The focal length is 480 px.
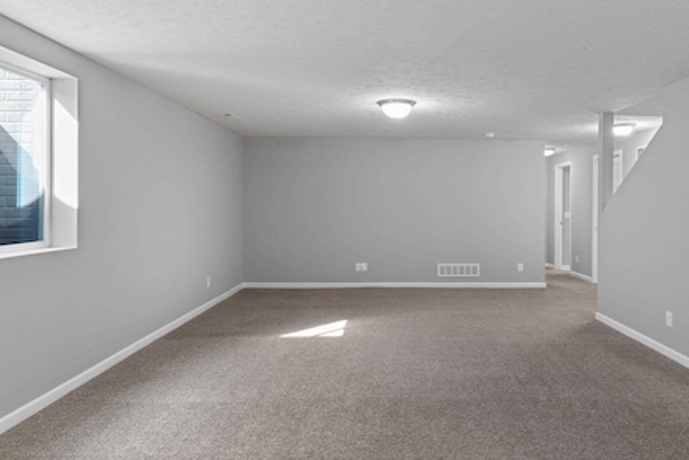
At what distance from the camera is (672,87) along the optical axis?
3908mm

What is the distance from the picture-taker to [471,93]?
14.6 ft

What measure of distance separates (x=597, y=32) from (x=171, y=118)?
13.2 feet

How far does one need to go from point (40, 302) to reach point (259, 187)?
464 cm

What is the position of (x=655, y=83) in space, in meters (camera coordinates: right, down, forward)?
(2.71, -1.27, 3.93)

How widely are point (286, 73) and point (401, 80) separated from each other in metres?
0.97

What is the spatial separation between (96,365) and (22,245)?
3.53 ft

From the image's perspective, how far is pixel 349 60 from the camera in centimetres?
353

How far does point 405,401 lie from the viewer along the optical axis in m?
3.18

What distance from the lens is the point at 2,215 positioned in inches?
125

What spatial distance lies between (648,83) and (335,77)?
8.95ft

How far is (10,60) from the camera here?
10.1 ft

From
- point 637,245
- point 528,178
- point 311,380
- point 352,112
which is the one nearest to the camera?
point 311,380

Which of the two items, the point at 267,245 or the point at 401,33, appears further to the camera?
the point at 267,245

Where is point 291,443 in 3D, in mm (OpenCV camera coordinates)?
(-276, 1143, 2678)

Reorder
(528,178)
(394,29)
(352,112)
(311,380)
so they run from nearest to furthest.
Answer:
1. (394,29)
2. (311,380)
3. (352,112)
4. (528,178)

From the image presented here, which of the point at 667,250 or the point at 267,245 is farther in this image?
the point at 267,245

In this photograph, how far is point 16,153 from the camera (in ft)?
10.9

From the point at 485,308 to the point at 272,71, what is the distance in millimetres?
3962

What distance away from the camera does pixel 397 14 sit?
263 cm

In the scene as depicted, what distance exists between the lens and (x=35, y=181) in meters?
3.50

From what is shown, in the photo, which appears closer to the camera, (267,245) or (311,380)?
(311,380)

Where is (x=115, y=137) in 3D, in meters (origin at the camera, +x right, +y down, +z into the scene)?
(-1.85, -0.76, 4.05)
